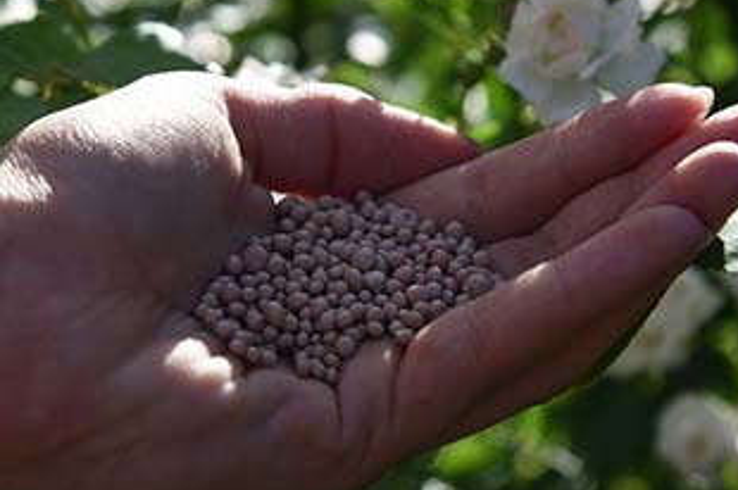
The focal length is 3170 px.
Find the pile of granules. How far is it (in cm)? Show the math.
Pixel: (339, 284)
Opposite edges: (198, 317), (484, 250)
Apparent size = sqrt((484 - 198)^2 + (317 - 250)^2) = 294 px
Real size: about 5.9 cm
Distance = focal length * real size / apparent size = 3170 * 5.9 / 294 = 63.6 cm
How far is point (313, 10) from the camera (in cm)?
89.8
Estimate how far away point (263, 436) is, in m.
0.587
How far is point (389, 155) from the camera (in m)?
0.660
